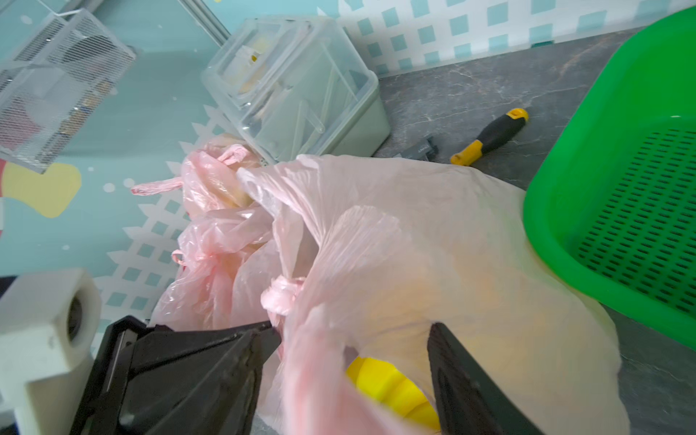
Q1. In the camera image, with column numbers increasing leftward, does the yellow-and-black screwdriver near (x=498, y=132) have a smaller or larger column number than the gripper?
A1. smaller

Q2. To back off from the yellow-and-black screwdriver near (x=498, y=132), should the gripper head right or left in the camera's view?
A2. left

